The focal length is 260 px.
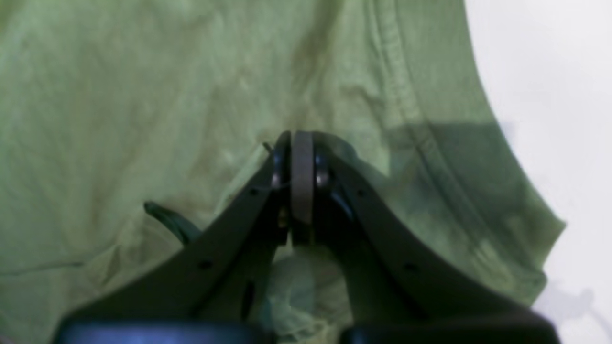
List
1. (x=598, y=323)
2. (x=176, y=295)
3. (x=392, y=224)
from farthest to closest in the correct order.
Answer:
(x=598, y=323), (x=392, y=224), (x=176, y=295)

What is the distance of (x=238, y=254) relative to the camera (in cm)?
6.2

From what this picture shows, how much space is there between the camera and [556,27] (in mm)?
82

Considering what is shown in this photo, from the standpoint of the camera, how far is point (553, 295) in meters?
0.102

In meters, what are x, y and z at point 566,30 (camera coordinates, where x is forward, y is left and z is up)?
(0.081, -0.082, 0.045)

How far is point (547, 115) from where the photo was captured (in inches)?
3.48

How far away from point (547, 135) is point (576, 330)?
0.083 metres

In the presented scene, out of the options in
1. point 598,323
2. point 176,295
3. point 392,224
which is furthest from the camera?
point 598,323

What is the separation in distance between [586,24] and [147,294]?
0.457ft

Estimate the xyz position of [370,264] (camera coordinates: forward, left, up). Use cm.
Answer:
(6.6, -1.6, -2.3)

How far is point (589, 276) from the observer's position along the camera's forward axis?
98 millimetres

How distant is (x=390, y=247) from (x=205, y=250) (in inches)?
1.71

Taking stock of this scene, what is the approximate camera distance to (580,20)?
80 millimetres

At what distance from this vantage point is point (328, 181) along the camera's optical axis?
0.091 meters

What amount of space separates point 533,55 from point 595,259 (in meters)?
0.079

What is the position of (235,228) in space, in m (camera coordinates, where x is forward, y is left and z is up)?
(0.068, 0.019, -0.015)

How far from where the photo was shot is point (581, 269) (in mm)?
98

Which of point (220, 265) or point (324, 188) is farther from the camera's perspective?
point (324, 188)

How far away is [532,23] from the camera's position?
0.274ft

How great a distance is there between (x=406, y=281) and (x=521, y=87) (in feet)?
0.268

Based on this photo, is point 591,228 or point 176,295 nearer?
point 176,295

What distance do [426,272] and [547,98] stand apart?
0.079 meters

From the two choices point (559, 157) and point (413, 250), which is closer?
point (413, 250)
